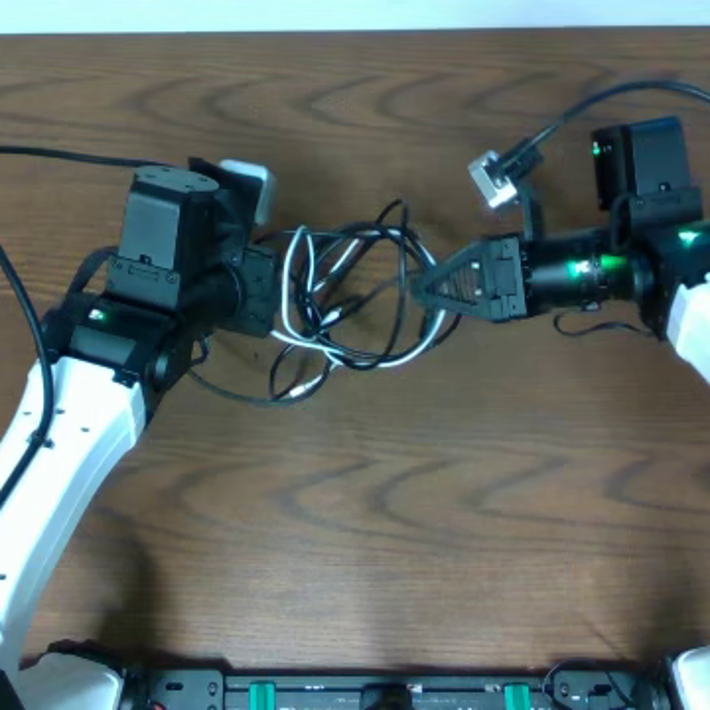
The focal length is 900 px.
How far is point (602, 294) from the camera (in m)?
0.662
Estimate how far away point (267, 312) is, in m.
0.696
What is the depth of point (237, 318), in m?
0.708
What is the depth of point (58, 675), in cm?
63.0
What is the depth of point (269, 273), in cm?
68.5
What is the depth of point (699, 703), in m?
0.645
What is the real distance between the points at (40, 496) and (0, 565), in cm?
4.1
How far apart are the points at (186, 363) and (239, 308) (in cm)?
11.3
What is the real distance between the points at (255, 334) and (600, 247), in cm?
26.7
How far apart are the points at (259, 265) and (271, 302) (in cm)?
3.0
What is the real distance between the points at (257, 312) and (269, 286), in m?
0.024
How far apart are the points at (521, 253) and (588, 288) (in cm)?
5.9
